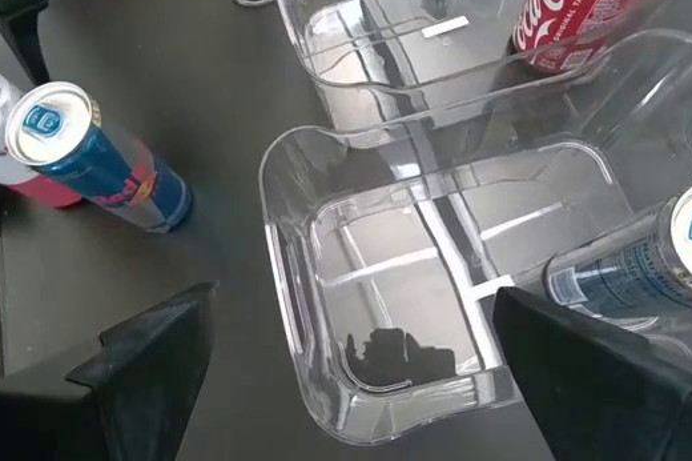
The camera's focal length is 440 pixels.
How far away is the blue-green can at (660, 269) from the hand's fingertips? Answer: 15.2 centimetres
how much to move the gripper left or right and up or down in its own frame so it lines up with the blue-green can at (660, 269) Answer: right by 13.4 centimetres, then down by 2.6 centimetres
